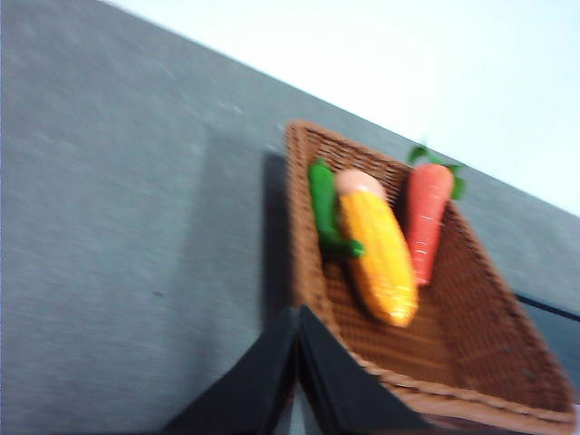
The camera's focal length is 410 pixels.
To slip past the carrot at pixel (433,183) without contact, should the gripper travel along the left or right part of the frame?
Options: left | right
left
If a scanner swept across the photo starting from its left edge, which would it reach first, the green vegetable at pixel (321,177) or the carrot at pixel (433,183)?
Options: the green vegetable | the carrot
the green vegetable
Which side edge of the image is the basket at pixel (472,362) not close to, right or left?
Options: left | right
left
